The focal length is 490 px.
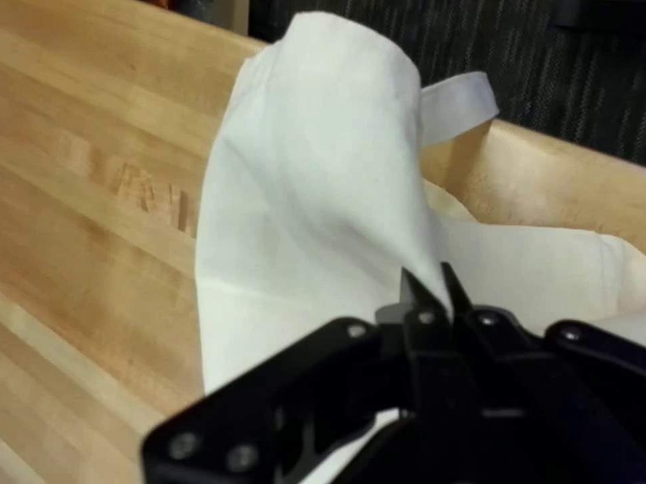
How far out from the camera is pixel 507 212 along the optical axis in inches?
9.33

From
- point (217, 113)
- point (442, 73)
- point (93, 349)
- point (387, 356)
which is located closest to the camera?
point (387, 356)

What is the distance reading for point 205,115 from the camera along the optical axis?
317 mm

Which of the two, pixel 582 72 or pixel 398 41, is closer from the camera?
pixel 582 72

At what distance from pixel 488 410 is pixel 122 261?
0.323m

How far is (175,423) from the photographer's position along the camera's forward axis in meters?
0.089

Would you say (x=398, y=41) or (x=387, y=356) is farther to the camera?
(x=398, y=41)

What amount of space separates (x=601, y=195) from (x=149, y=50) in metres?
0.288

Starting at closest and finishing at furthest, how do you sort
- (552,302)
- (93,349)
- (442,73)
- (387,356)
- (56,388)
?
1. (387,356)
2. (552,302)
3. (93,349)
4. (56,388)
5. (442,73)

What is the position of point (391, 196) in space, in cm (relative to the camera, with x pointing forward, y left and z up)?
(16.4, -2.3, 1.5)

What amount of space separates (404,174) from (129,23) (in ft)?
0.880

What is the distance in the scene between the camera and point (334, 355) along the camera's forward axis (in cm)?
10.8

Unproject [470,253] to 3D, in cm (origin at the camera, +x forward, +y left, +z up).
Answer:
(23.0, -7.0, -0.6)

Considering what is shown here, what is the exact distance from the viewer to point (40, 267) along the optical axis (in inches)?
16.09

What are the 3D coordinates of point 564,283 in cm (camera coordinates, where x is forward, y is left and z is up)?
(21.6, -10.8, -1.8)

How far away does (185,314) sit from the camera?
1.120 feet

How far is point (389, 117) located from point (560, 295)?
116 mm

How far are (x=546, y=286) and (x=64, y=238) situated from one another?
0.348m

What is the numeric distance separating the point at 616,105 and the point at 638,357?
1.143 m

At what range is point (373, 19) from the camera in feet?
4.358

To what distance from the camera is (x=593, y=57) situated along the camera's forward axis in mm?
1060

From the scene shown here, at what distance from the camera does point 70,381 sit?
405mm

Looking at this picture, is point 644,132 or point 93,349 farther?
point 644,132
